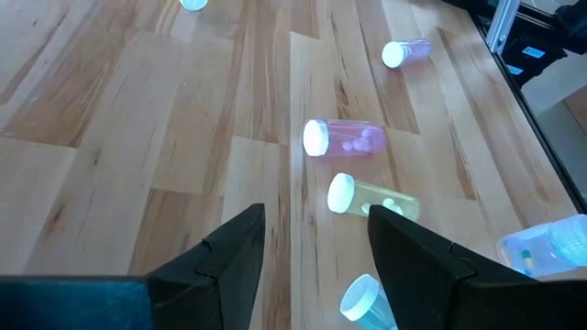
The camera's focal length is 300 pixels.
Which way, right or left in the camera's view, would the small teal bottle @ (543, 251) move if kicked on the side turned toward the pink bottle @ (335, 137)? Answer: right
Once the picture is rotated 180 degrees, which would have the smaller top-origin y pixel value, the pink bottle @ (335, 137) or the small teal bottle @ (543, 251)? Answer: the small teal bottle
After swapping the small teal bottle @ (543, 251) with the pink bottle @ (335, 137), is the pink bottle @ (335, 137) on the left or right side of the small teal bottle @ (543, 251), as seen by the camera? Answer: right
